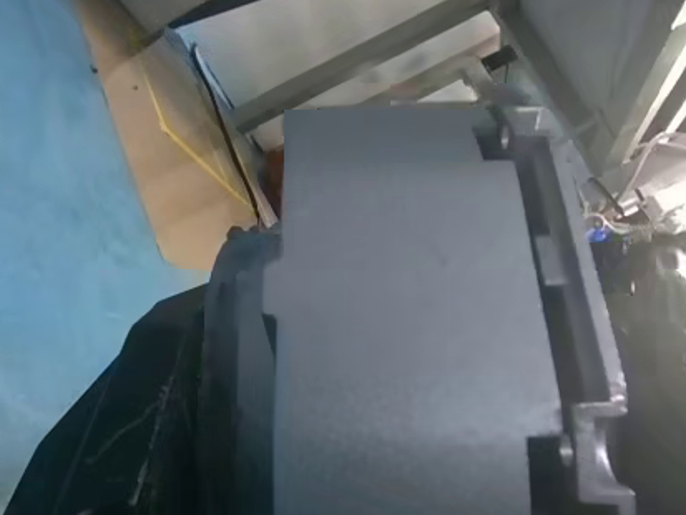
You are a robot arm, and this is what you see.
Measured from the camera, the surface at (x=281, y=514) is 2.2 in away.
Measured from the camera, the surface at (x=381, y=356) is 2.4 in away.
Measured from the camera, the surface at (x=77, y=178) is 12.9 in away.
Measured from the camera, the surface at (x=155, y=475) is 2.4 in away.
